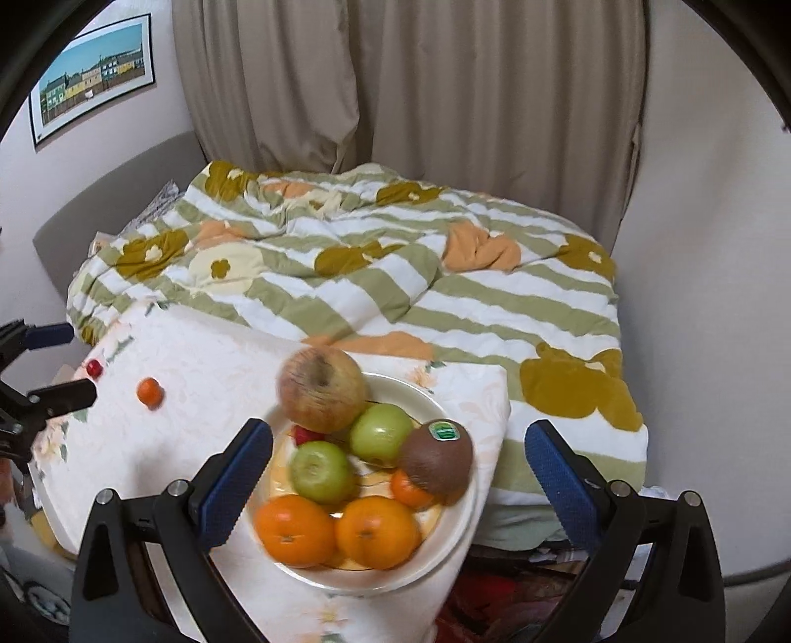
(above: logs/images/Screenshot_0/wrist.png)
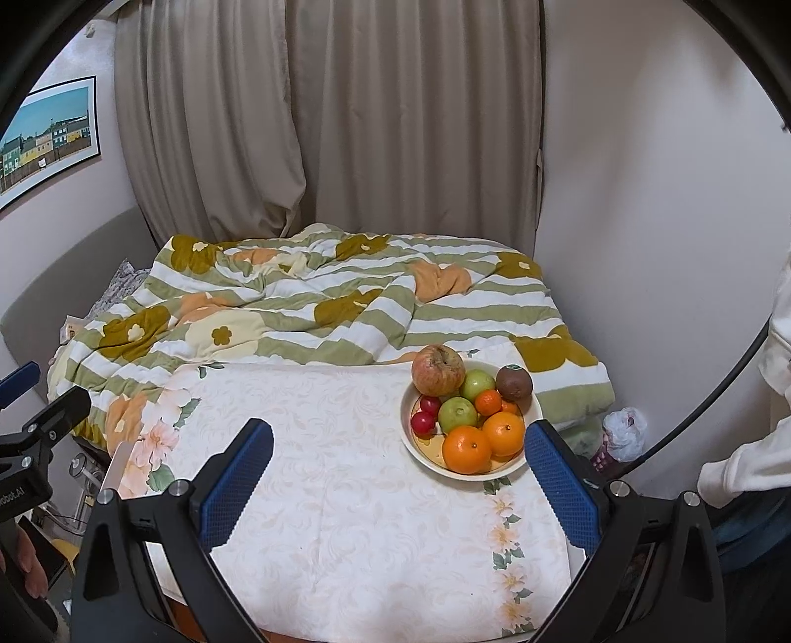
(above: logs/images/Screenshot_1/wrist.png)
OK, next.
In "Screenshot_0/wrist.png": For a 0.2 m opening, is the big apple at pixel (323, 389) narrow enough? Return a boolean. True
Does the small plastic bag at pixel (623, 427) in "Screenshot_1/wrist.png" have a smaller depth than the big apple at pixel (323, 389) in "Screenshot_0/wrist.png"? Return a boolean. False
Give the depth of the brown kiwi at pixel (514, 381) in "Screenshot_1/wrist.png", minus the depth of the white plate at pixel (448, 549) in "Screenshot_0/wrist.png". 0.198 m
